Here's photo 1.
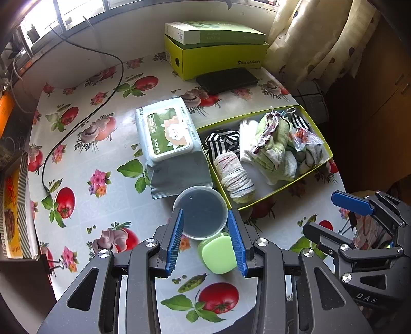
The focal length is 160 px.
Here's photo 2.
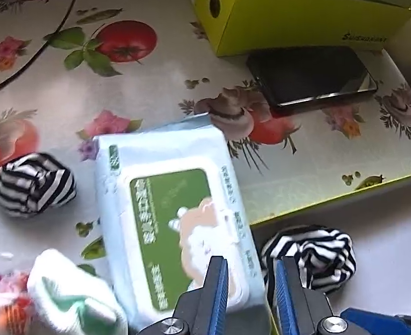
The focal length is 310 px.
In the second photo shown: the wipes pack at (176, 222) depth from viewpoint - 175 mm
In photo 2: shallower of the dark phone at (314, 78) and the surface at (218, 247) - the surface at (218, 247)
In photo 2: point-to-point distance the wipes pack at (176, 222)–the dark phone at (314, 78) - 240 mm
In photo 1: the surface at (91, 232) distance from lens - 221 mm
